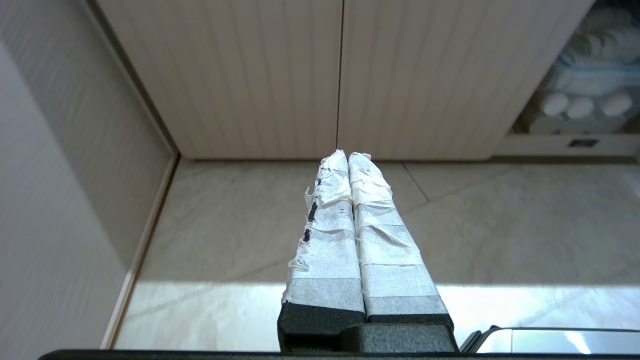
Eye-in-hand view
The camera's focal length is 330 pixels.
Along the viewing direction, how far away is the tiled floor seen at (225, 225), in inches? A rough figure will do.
34 in

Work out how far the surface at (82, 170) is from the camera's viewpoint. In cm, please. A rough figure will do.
61 cm

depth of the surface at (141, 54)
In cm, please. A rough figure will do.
64 cm

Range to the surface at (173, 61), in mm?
656 mm

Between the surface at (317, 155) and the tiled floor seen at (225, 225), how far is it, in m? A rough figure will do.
0.31 m

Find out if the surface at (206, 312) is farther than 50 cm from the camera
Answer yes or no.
yes

